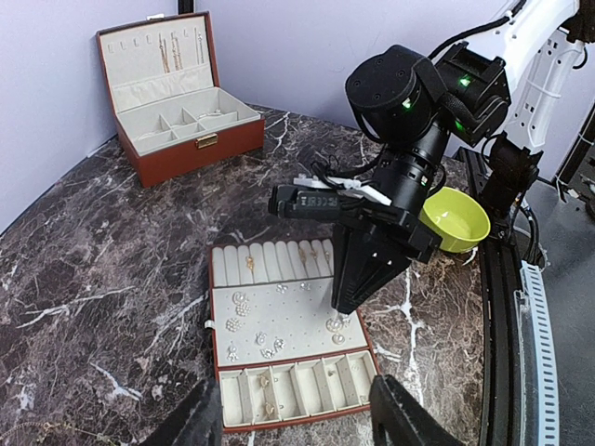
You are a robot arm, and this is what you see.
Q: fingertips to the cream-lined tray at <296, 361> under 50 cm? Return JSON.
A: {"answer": true}
